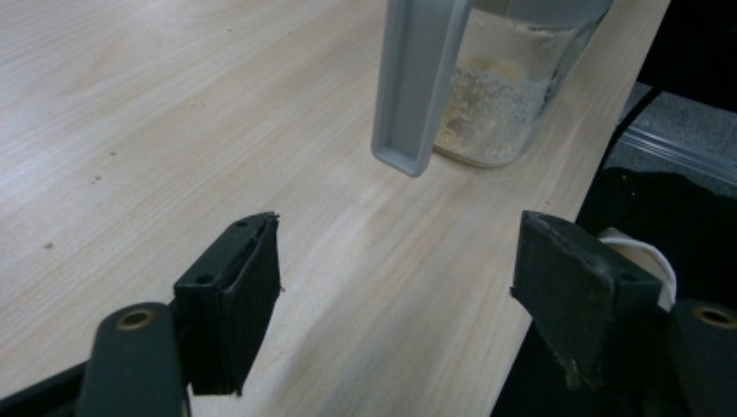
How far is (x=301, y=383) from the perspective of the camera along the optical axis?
0.387 ft

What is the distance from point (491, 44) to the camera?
12.7cm

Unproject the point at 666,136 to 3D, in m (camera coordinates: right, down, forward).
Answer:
(0.878, -0.213, 1.103)

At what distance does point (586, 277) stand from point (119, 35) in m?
0.274

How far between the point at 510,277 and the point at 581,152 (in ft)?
0.274

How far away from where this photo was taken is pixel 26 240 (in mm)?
143

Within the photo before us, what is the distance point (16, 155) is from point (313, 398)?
0.171 meters

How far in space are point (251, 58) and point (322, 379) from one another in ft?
0.592

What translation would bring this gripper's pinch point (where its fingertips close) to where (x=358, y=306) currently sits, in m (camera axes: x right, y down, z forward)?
(-0.013, 0.027, 0.020)

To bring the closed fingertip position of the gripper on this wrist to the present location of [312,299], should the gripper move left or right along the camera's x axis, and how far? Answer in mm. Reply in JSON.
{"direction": "left", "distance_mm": 30}

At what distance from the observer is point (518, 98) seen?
14.1cm

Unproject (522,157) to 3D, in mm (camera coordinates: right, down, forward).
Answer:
(73, -24, 179)

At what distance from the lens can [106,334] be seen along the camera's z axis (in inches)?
2.35

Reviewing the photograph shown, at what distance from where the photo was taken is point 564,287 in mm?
79

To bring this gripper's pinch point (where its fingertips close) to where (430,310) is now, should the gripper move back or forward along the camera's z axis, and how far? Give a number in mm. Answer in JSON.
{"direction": "forward", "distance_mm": 20}

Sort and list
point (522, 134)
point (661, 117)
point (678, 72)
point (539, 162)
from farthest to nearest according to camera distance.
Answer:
point (661, 117) → point (678, 72) → point (539, 162) → point (522, 134)

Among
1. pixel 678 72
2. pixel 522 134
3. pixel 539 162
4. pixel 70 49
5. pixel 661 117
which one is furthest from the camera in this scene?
pixel 661 117

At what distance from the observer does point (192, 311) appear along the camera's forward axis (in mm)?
66

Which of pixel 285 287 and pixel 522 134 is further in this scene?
pixel 522 134

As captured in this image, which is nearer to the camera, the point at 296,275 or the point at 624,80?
the point at 296,275

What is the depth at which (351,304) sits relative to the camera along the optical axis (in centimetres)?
13.4

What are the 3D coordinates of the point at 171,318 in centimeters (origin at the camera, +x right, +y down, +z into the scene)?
(-3.4, 1.9, 6.4)

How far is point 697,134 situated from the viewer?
3.644 feet

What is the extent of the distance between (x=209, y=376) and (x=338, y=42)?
0.210 m

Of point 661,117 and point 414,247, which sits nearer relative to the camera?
point 414,247

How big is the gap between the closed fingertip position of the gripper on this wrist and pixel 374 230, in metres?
0.039

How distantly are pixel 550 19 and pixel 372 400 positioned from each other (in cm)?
12.9
